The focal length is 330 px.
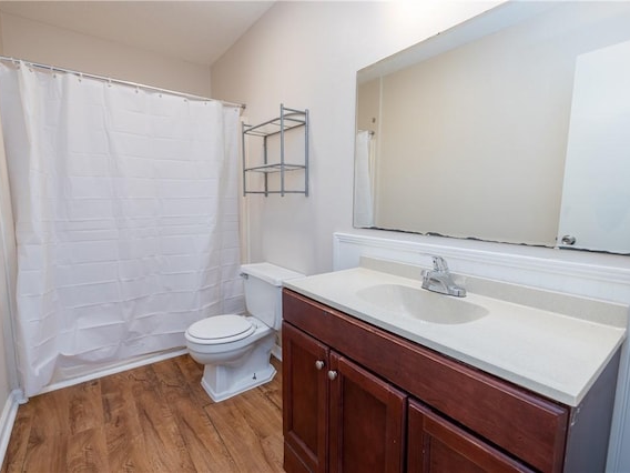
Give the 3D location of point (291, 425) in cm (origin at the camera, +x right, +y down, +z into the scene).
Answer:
(-10, 79, 137)

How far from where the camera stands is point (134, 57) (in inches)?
108

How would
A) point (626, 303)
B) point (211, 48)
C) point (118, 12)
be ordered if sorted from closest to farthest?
1. point (626, 303)
2. point (118, 12)
3. point (211, 48)

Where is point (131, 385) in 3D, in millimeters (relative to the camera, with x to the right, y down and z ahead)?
(-1167, 946, 2042)

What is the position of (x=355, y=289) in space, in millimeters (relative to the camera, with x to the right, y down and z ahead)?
(155, 204, 1274)

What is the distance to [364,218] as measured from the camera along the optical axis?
64.1 inches

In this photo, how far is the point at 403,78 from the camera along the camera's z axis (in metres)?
1.42

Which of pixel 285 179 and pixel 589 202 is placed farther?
pixel 285 179

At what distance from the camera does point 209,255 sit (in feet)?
7.82

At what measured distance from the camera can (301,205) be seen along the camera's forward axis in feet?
6.75

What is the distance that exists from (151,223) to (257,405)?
53.3 inches

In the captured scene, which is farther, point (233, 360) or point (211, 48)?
point (211, 48)

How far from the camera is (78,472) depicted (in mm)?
1387

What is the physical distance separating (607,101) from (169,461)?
2083 mm

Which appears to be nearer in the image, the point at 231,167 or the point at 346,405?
the point at 346,405

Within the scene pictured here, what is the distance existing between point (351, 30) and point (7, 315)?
2430mm

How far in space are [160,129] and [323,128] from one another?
1.14 m

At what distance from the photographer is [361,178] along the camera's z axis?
63.9 inches

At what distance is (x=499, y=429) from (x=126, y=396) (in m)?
2.03

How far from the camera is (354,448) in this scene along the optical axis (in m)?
1.06

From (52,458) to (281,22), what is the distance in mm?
2629

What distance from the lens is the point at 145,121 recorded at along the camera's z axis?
6.91 ft

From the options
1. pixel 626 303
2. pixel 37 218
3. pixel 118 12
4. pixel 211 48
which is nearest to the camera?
pixel 626 303
